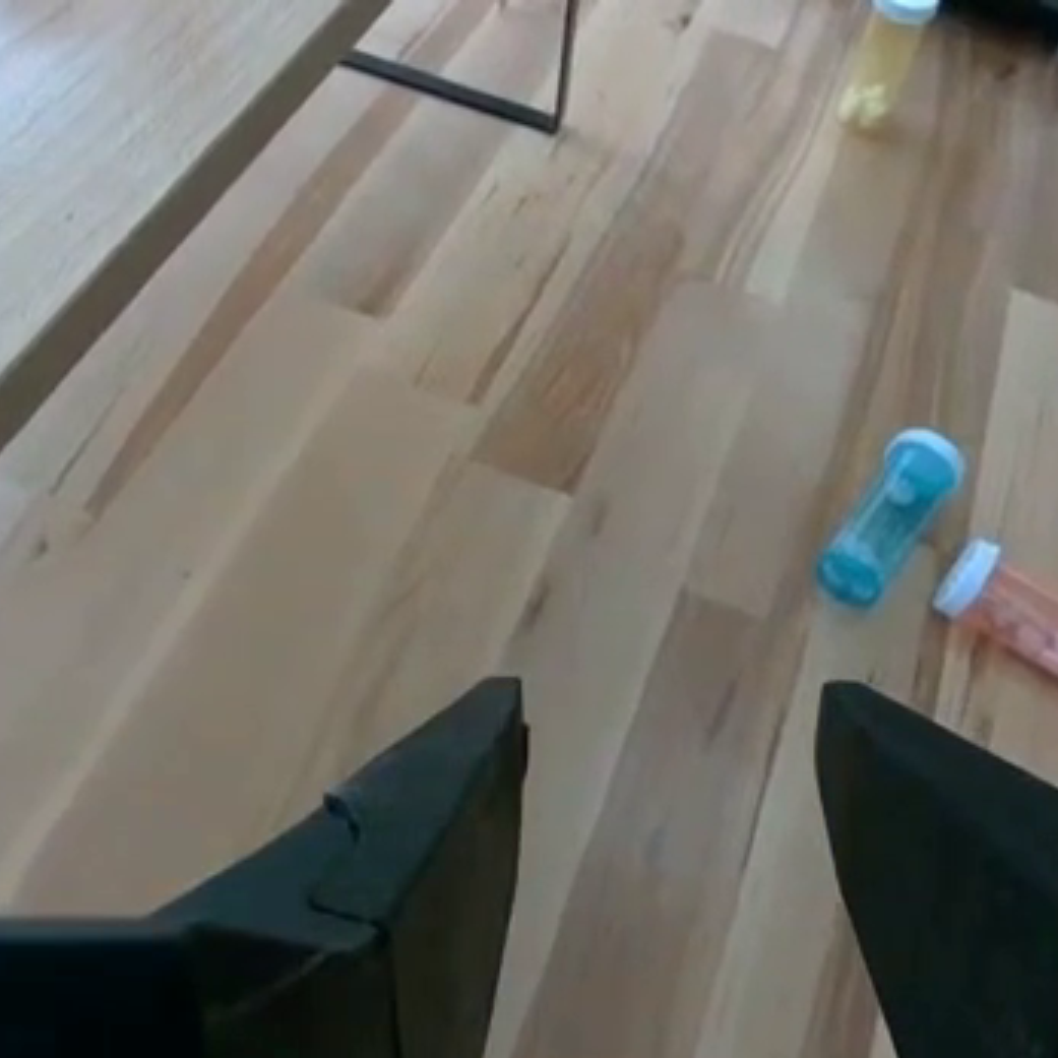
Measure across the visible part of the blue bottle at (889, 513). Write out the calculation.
Actual span ≈ 6.6 cm
Opposite edges: (833, 596), (942, 438)
Apparent span = √((942 - 833)² + (596 - 438)²) = 192 px
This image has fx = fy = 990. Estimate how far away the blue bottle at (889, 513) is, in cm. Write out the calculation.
Distance = focal length × actual span / apparent span = 990 × 6.6 / 192 = 34.0 cm
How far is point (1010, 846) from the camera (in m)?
0.070
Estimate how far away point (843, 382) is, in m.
0.375
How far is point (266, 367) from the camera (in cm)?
34.8
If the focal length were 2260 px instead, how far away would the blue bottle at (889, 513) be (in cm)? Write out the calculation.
Distance = focal length × actual span / apparent span = 2260 × 6.6 / 192 = 77.7 cm
